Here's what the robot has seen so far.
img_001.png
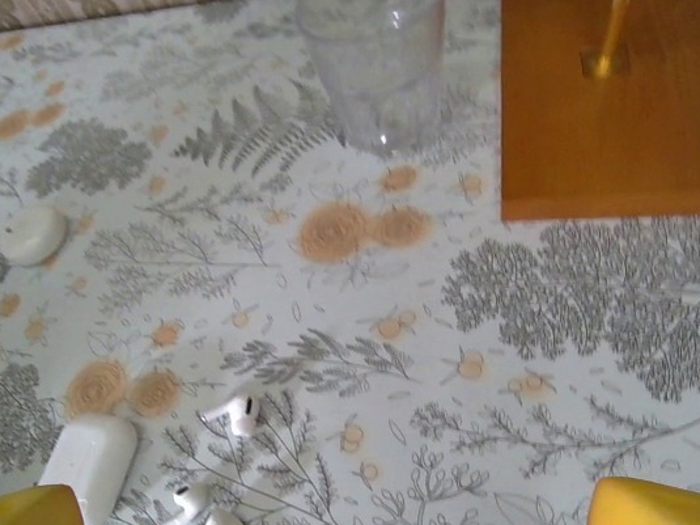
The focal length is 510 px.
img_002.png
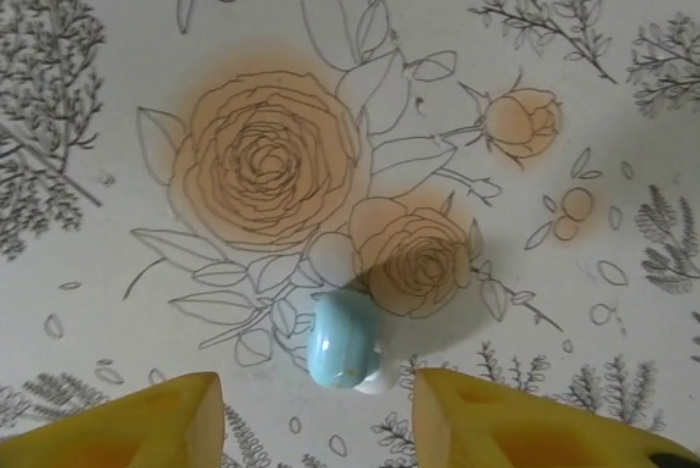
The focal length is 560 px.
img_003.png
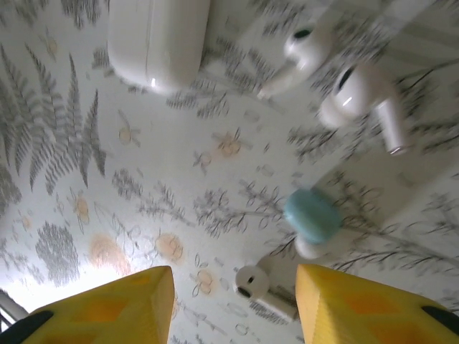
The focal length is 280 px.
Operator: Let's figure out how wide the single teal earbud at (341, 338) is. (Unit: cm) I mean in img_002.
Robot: 1.5 centimetres.
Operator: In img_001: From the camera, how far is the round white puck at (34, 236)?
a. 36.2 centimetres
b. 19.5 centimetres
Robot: a
